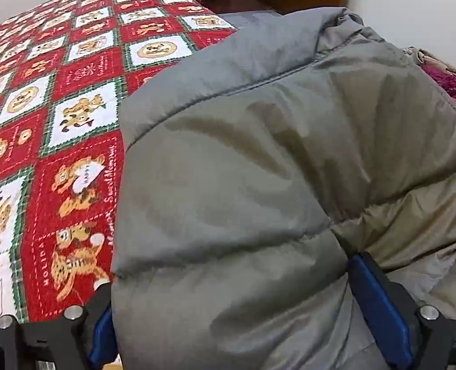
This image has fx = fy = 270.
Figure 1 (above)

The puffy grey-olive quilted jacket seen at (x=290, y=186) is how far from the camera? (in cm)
About 9.0cm
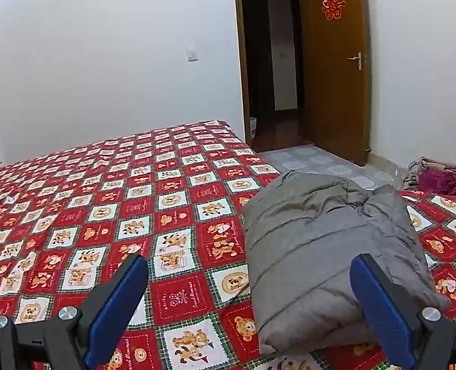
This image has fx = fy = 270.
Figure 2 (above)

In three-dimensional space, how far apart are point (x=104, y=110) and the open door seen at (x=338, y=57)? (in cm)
About 210.0cm
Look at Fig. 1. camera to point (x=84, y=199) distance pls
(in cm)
About 18.0cm
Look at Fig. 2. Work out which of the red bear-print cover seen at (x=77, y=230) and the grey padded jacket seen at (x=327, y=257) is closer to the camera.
The grey padded jacket
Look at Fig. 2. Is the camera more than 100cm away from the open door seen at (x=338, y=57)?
Yes
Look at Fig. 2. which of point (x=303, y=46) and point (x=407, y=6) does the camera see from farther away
Point (x=303, y=46)
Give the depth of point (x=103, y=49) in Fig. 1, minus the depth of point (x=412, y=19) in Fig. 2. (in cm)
-97.5cm
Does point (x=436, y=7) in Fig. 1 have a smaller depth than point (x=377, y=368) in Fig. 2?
No
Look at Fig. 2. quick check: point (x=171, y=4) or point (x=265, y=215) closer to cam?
Point (x=265, y=215)
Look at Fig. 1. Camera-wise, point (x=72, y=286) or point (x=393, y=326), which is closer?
Point (x=393, y=326)
